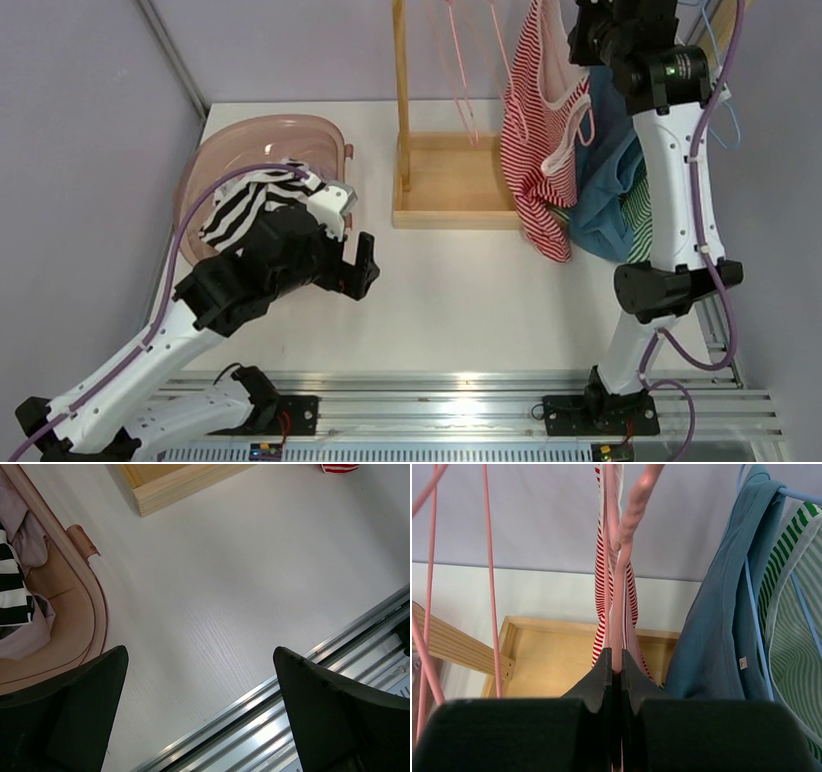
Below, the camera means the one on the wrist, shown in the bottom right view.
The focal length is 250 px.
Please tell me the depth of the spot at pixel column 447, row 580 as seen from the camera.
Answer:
0.679 metres or so.
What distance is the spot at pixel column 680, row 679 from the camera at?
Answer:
0.444 metres.
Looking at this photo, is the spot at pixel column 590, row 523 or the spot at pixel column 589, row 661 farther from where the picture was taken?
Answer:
The spot at pixel column 589, row 661 is deeper.
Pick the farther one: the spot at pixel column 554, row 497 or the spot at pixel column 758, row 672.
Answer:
It's the spot at pixel column 554, row 497.
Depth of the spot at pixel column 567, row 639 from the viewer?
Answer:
It's about 0.600 metres away.
